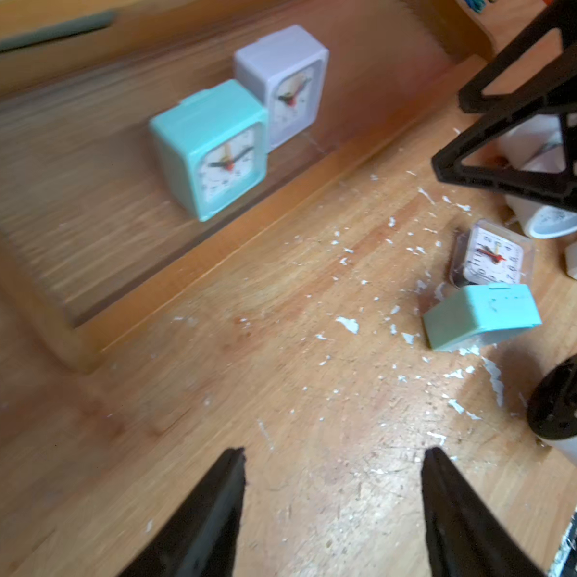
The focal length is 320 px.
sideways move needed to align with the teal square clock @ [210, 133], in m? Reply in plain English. To be in line with the teal square clock @ [210, 133], the fingertips should slide 0.065 m left.
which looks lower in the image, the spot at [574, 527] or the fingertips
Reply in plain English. The spot at [574, 527] is lower in the image.
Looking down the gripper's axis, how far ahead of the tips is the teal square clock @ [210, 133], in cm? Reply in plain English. Moving straight along its axis, the tool tip reaches the level of the teal square clock @ [210, 133] after 12.9 cm.
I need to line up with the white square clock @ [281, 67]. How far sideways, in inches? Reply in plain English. I need to move sideways to line up with the white square clock @ [281, 67], and the move is 1.2 in left.
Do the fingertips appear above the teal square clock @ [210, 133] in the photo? No.
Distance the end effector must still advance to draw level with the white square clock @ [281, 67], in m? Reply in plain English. The axial distance from the jaws to the white square clock @ [281, 67] is 0.181 m.
